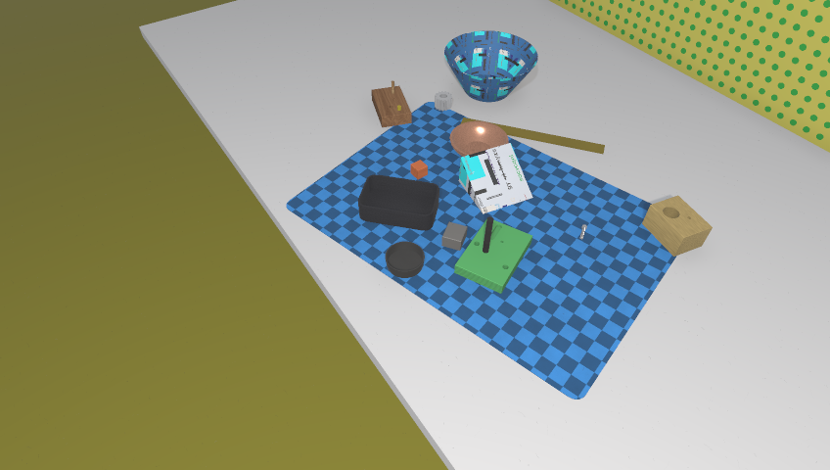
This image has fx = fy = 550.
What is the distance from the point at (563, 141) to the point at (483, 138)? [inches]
5.9 inches

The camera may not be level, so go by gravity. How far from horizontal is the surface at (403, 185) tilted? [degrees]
89°

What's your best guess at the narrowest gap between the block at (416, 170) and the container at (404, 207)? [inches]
1.5 inches

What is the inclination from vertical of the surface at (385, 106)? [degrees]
90°

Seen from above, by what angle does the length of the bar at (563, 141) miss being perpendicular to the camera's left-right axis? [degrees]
72°

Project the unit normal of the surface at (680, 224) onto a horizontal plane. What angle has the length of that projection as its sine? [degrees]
1°

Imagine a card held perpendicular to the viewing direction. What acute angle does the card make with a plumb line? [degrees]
48°

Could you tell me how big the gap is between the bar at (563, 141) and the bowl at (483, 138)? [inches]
0.9 inches

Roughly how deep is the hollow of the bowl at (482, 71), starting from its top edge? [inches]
3.0 inches

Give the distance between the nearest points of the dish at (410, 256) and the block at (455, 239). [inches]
1.5 inches

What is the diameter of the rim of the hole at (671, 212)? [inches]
1.0 inches

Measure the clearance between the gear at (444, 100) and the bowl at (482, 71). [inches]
1.2 inches

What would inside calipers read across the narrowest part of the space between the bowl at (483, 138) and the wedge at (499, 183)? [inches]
0.2 inches

